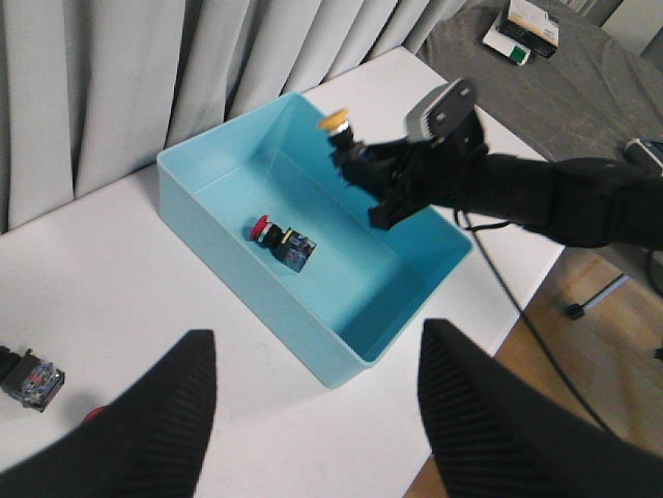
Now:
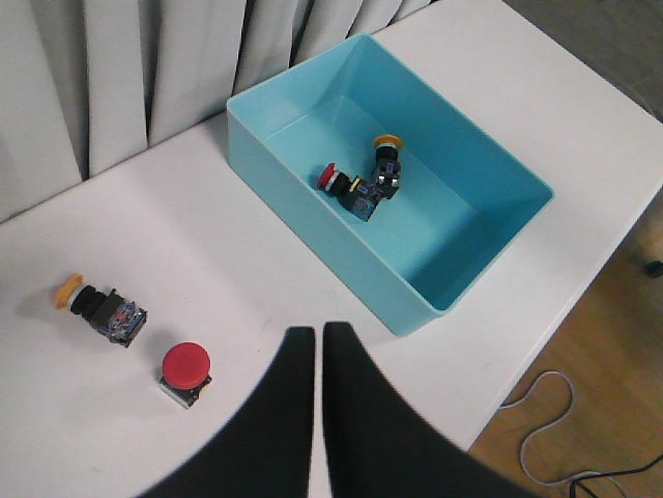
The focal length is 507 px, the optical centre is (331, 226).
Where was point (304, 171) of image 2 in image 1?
[235, 223]
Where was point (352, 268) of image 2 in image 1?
[283, 320]
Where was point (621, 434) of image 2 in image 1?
hidden
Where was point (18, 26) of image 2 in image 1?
out of view
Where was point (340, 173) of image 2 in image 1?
[273, 225]
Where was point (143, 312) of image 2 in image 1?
[61, 374]
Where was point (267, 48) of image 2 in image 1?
[201, 103]
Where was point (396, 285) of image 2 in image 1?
[325, 337]
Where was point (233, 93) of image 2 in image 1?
[165, 146]
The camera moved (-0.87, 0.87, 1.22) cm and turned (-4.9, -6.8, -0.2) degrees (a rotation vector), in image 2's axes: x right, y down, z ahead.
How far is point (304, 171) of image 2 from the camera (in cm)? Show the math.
Same point in image 1: (235, 223)
Lens distortion: small
Without the rotation = (235, 223) rotated by (4.9, 6.8, 0.2) degrees = (296, 180)
Parallax in y = 180 - 171 = 9 px, too small to triangulate
Depth ≈ 63.2 cm
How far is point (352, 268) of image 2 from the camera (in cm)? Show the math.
Same point in image 1: (283, 320)
Lens distortion: small
Without the rotation = (283, 320) rotated by (4.9, 6.8, 0.2) degrees = (343, 275)
Parallax in x = 343 - 352 = -9 px, too small to triangulate
Depth ≈ 53.1 cm
